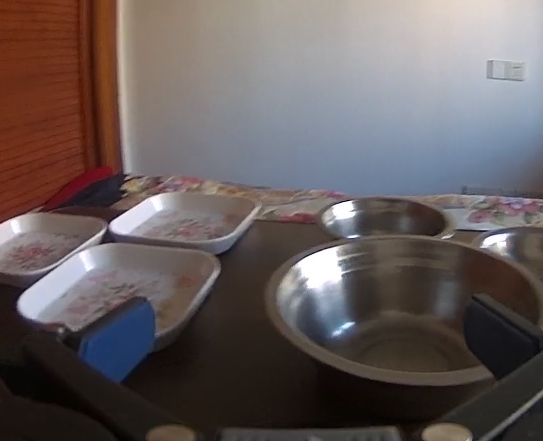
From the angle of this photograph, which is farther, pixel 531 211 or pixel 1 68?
pixel 531 211

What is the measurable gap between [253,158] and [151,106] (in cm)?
62.8

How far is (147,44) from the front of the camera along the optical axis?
7.550 ft

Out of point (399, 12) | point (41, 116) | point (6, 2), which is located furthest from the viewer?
point (399, 12)

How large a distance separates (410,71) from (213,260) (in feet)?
6.195

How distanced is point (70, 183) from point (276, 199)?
25.59 inches

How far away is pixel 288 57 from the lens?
7.022ft

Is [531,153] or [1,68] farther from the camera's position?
[531,153]

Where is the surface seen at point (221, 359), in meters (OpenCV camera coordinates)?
(-0.034, 0.093, 0.306)

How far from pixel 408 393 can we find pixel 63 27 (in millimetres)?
1356

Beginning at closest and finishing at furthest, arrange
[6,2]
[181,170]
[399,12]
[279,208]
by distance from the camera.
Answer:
[6,2], [279,208], [399,12], [181,170]

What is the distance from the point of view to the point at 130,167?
2552mm

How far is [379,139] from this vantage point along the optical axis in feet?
7.042

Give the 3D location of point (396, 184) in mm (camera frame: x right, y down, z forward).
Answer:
(598, -172, 2190)

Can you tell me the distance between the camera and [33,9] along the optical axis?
1.062m

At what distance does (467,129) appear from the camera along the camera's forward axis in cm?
201.8

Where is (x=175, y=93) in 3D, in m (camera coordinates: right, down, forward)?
(-0.506, -0.651, 2.345)

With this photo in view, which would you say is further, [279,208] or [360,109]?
[360,109]

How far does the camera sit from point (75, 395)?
2.77 inches

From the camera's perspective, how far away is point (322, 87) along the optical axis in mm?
2142

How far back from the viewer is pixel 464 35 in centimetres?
189.1

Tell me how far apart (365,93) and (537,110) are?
2.729ft

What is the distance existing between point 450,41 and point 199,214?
1805 mm
